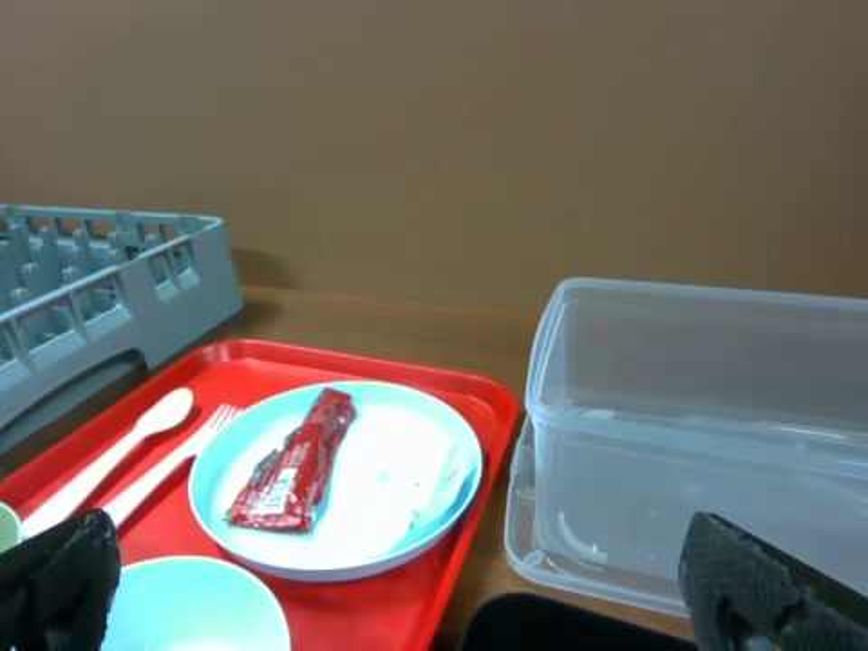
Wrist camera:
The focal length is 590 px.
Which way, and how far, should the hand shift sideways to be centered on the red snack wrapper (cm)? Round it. 7 left
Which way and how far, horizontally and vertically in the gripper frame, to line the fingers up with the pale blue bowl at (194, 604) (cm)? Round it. 10 left, 16 down
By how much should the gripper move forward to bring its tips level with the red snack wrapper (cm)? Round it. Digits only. 21
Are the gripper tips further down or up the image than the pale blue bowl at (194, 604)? up
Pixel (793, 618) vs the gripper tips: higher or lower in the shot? lower
